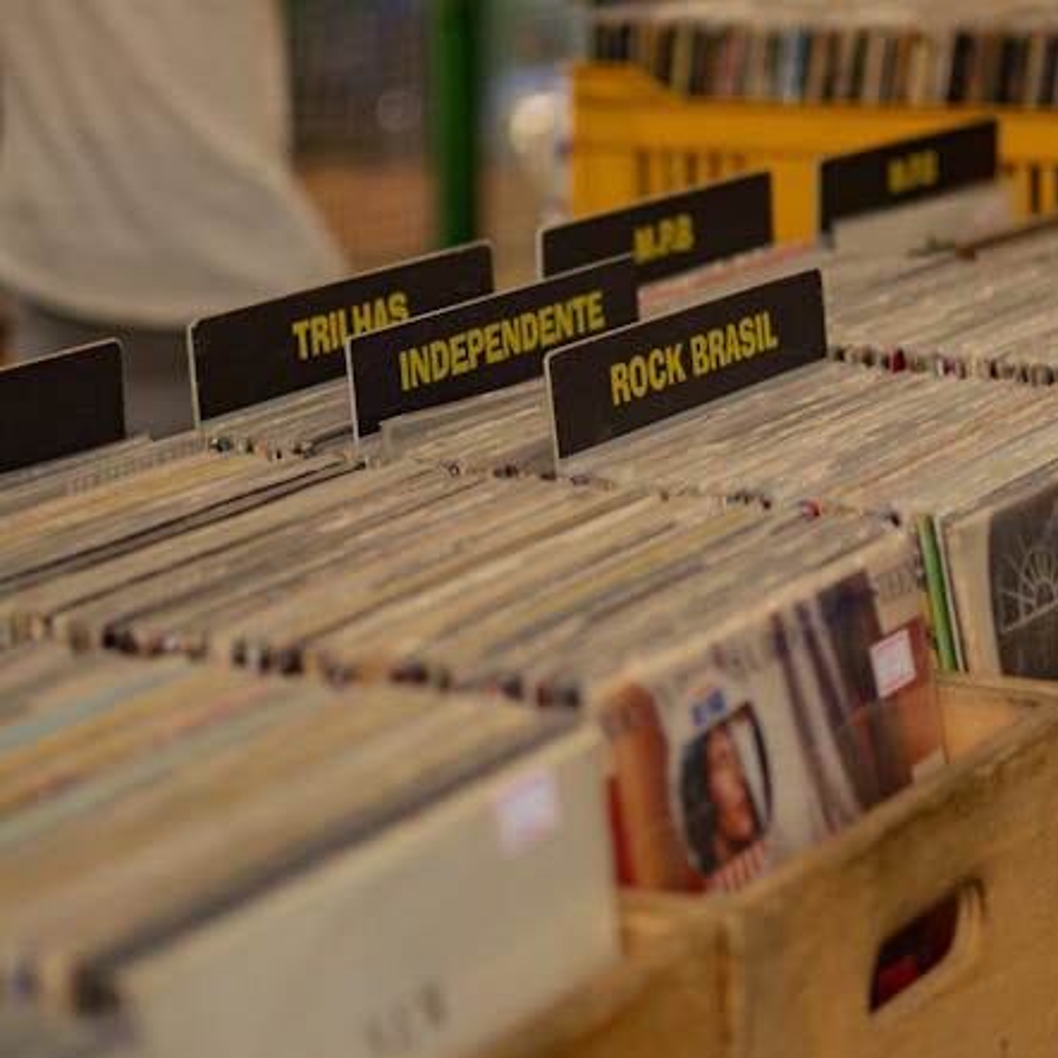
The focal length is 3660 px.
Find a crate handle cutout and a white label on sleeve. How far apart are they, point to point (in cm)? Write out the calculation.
Crate handle cutout: pixel (927, 944), depth ≈ 232.7 cm
White label on sleeve: pixel (529, 813), depth ≈ 193.4 cm
Gap across the image ≈ 26.6 cm
Depth gap = 232.7 - 193.4 = 39.3 cm
Distance = √(gap across the image² + depth gap²) = √(26.6² + 39.3²) = 47.5 cm
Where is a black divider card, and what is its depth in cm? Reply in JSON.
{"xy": [321, 328], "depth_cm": 269.1}
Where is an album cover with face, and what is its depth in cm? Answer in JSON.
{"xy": [774, 729], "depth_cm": 217.3}
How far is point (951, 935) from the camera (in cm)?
232.4
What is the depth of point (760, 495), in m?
2.40
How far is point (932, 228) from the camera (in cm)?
335.4
